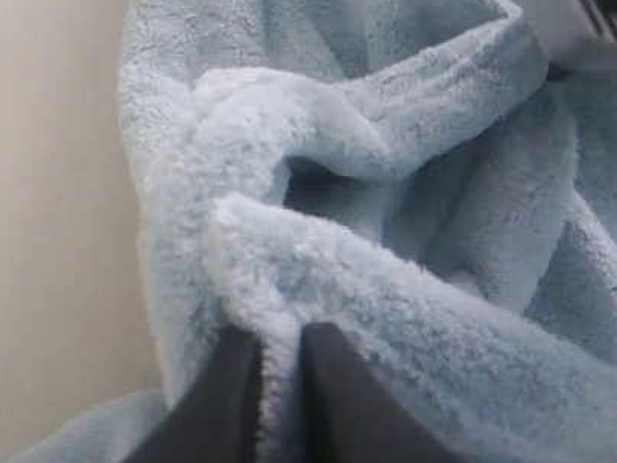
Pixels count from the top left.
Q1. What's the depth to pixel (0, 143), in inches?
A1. 10.5

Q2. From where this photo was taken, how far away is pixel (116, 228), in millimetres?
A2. 264

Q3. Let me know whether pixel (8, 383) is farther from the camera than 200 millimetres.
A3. yes

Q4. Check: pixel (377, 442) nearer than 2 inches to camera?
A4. no

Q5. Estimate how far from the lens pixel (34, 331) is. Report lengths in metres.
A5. 0.247

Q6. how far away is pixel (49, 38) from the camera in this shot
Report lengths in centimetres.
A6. 28.6

